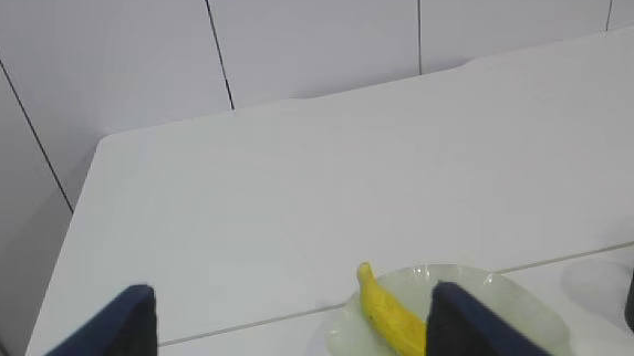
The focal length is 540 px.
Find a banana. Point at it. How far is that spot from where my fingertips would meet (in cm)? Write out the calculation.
Where the fingertips would meet: pixel (290, 321), depth ≈ 12.0 cm
Banana: pixel (396, 324), depth ≈ 54.8 cm
Ahead = object depth − fingertip depth = 54.8 − 12.0 = 42.8 cm
Right of the fingertips ≈ 11.4 cm
Down from the fingertips ≈ 11.5 cm
Distance = √(ahead² + right² + down²) = √(42.8² + 11.4² + 11.5²) = 45.8 cm
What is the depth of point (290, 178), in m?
0.895
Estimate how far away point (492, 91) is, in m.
1.019
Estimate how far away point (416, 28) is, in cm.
109.2
